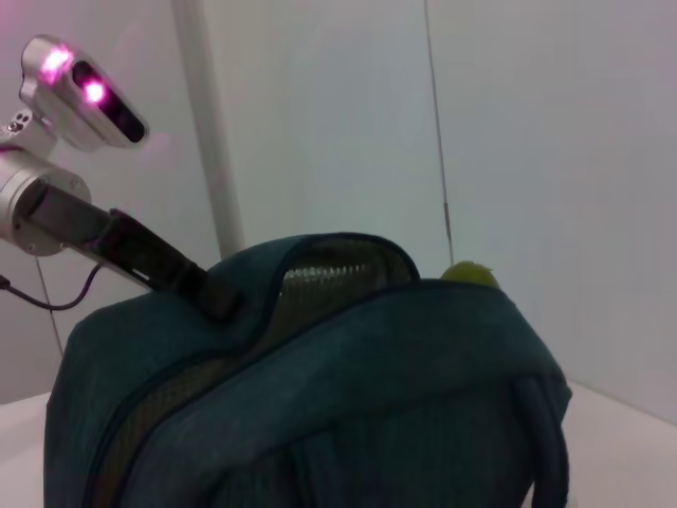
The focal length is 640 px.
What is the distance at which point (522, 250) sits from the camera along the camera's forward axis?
1.781 ft

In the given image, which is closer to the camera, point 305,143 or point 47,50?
point 47,50

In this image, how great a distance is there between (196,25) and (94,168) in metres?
0.361

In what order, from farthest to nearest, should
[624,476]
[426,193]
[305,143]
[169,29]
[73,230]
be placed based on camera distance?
[169,29] → [305,143] → [426,193] → [624,476] → [73,230]

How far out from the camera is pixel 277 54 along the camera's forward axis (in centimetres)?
89.7

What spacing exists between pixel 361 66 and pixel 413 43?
0.347 ft

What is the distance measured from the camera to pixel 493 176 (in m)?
0.550

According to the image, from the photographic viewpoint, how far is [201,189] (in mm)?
1379

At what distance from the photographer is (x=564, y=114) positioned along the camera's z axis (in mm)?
465

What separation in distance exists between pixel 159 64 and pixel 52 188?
3.399ft

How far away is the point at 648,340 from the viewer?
45.7 cm

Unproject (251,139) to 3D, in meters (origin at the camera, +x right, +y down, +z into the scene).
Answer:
(-0.159, -0.196, 1.077)

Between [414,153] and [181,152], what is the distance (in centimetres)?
82.5

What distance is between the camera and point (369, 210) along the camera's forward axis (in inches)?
29.95

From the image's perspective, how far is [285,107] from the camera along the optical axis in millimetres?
917

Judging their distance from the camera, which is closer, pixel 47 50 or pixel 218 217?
pixel 47 50

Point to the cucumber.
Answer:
[469,275]

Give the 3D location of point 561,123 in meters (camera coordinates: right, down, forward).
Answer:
(0.157, -0.096, 0.469)
